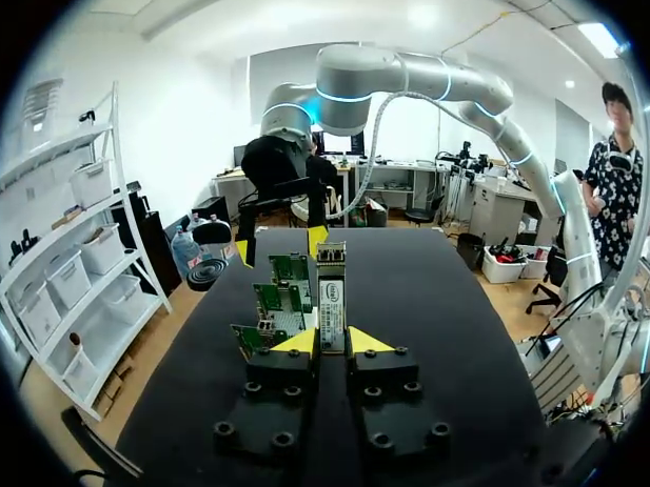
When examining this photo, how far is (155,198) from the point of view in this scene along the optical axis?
67.93 inches

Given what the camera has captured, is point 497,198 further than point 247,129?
No

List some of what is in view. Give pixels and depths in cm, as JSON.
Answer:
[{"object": "slim silver metal optical module", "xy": [330, 292], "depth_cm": 10.5}]

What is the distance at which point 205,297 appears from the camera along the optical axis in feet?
1.573

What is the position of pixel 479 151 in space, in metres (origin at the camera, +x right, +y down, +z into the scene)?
(2.195, -1.320, 2.396)

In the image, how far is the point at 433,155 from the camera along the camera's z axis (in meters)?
2.623

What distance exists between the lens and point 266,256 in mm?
653

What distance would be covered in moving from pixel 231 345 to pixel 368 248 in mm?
461

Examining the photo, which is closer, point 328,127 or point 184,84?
point 328,127

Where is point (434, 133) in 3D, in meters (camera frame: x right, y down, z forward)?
(1.482, -1.518, 2.487)

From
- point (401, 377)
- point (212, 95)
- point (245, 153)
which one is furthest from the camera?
point (212, 95)

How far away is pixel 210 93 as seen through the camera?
86.14 inches

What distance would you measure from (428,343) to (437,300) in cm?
12.8

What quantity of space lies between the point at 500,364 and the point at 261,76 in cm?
369.4

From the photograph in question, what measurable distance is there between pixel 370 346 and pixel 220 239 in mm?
1479

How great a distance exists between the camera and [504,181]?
1414mm

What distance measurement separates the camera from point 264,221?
3.032 metres

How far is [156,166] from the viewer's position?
167.3cm
